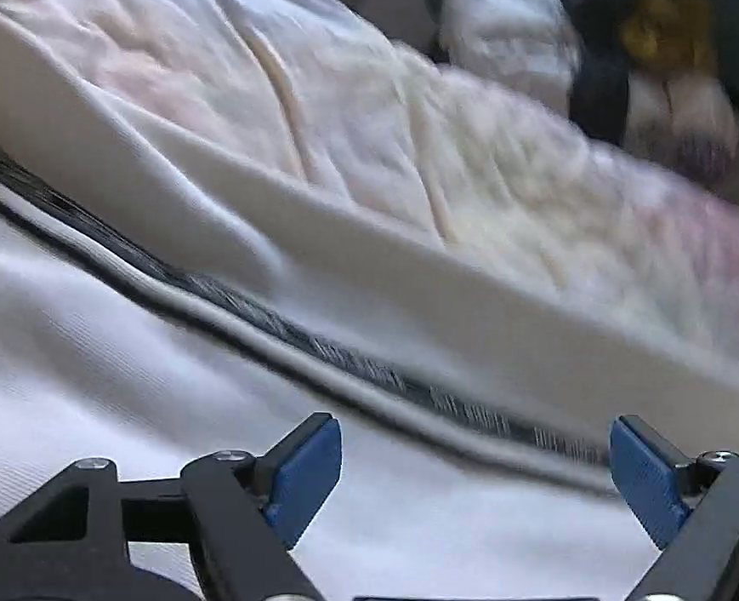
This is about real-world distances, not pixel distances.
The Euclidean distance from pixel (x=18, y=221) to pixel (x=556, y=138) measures 49.6 cm.
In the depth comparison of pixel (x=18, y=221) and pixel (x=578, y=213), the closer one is pixel (x=18, y=221).
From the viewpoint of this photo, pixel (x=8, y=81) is 23.3 cm away.
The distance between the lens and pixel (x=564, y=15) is 118.0 cm.
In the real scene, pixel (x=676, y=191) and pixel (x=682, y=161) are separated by 62.3 cm, point to point.
